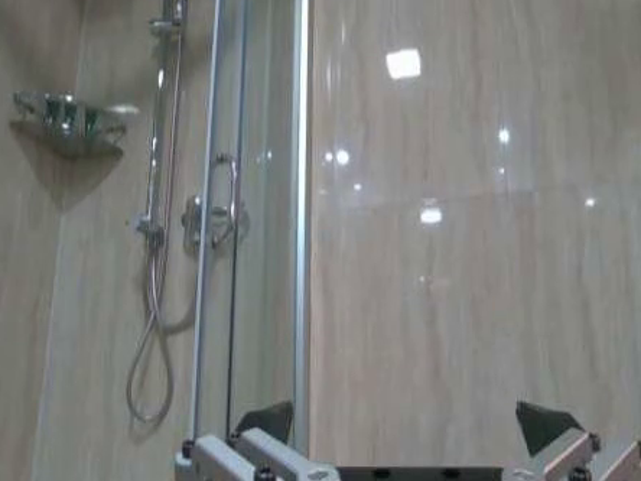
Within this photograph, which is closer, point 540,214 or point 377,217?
point 540,214

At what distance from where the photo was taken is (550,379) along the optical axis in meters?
1.178

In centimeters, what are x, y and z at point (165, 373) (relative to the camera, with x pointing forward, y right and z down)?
(150.5, -47.0, 30.7)

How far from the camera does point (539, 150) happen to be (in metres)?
1.315

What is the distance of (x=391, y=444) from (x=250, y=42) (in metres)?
0.874

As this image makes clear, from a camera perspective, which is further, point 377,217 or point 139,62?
point 139,62

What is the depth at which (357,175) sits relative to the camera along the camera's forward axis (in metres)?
1.466

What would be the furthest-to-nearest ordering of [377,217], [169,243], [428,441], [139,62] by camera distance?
[139,62], [169,243], [377,217], [428,441]

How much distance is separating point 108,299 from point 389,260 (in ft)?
3.021

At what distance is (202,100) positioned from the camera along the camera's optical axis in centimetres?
163.8

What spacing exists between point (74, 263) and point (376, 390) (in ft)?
3.520

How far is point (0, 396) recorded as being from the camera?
1.492 meters

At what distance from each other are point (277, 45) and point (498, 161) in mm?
724

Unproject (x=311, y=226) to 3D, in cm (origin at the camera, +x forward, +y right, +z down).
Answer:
(147.0, -2.4, -3.4)

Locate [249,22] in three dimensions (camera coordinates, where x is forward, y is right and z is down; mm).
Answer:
(1216, -173, -408)

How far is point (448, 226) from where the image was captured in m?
1.349

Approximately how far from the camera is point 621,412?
1109 millimetres

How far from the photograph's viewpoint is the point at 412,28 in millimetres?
1513

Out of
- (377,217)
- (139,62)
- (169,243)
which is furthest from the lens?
(139,62)

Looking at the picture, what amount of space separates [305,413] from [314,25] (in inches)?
37.73

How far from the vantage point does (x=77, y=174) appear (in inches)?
69.21

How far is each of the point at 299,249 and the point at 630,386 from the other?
0.953 meters
